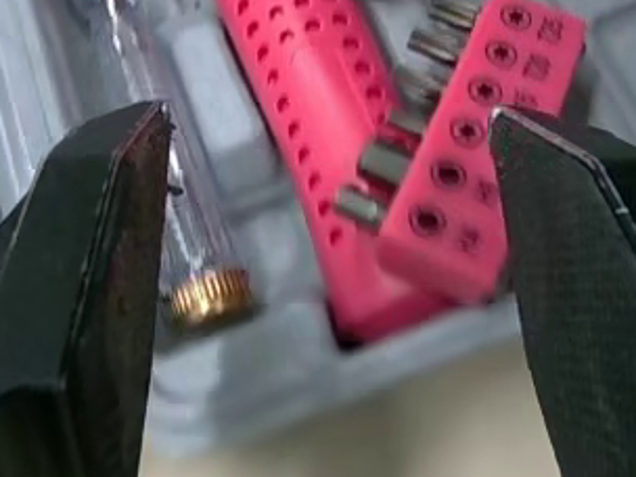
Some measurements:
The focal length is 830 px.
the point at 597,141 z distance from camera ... 3.3 inches.
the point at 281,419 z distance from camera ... 4.2 inches.
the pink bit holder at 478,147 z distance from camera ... 4.4 inches.
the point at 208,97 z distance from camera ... 5.3 inches.
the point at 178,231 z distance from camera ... 4.9 inches.
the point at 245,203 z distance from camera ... 5.2 inches.
